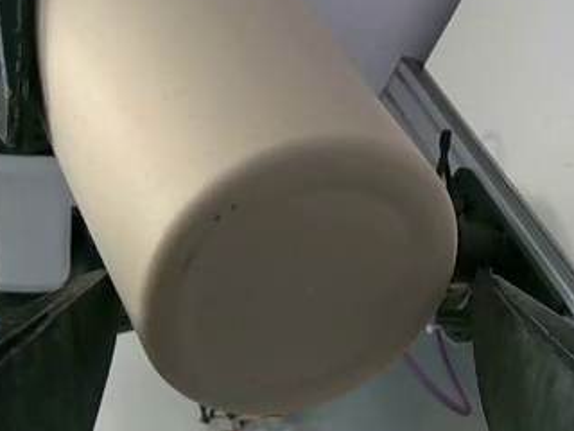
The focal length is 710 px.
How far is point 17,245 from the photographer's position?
1.584 ft

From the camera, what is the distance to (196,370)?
0.128 metres

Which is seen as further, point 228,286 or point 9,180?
point 9,180

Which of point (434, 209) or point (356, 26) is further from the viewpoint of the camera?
point (356, 26)

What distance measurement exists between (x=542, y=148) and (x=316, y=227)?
0.584 metres

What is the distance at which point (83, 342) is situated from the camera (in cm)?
12.9

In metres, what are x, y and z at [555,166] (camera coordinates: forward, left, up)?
(0.633, -0.245, 0.045)

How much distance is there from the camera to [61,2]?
174 mm

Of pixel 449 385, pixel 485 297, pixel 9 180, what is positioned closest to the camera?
pixel 485 297

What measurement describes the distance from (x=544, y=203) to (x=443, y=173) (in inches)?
5.00

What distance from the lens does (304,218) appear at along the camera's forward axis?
11.6 centimetres

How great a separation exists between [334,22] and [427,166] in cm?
71.7

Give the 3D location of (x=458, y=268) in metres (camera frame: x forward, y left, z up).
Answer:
(0.634, -0.155, -0.048)

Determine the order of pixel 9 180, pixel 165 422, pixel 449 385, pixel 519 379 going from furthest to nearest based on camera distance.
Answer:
pixel 165 422
pixel 449 385
pixel 9 180
pixel 519 379

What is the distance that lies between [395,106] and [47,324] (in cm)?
79.1

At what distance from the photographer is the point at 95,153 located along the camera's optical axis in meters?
0.137

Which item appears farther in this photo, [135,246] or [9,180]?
[9,180]

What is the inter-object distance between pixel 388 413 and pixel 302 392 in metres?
0.710

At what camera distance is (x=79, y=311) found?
0.421 ft

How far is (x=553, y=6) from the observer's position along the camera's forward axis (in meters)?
0.658

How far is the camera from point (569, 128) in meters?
0.624

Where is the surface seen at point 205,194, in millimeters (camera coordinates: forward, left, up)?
(110, 13, 3)

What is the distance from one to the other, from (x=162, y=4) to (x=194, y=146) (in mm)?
50
